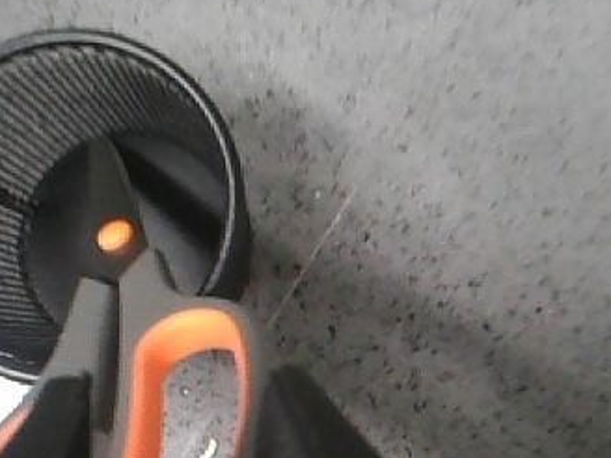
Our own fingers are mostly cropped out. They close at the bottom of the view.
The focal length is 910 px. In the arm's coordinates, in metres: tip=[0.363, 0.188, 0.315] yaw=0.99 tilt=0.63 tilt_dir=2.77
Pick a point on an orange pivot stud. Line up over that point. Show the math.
Orange pivot stud: at (114, 235)
Spot straight below the gripper: (273, 434)
Error right in the image ≈ -0.029 m
Error up in the image ≈ 0.048 m
Image right, in the arm's axes = (cos(yaw), sin(yaw)) = (cos(0.99), sin(0.99)) = (0.549, 0.836)
Image up, in the arm's axes = (-sin(yaw), cos(yaw)) = (-0.836, 0.549)
Move = error right × image right + error up × image up = -0.029 × (0.549, 0.836) + 0.048 × (-0.836, 0.549) = (-0.056, 0.002) m
Target = tip + move = (0.363, 0.188) + (-0.056, 0.002) = (0.307, 0.190) m
Length of the move = √((-0.056)² + 0.002²) = 0.056 m
Lined up to begin with (within 0.02 m)? 0.056 ≥ 0.02, so no
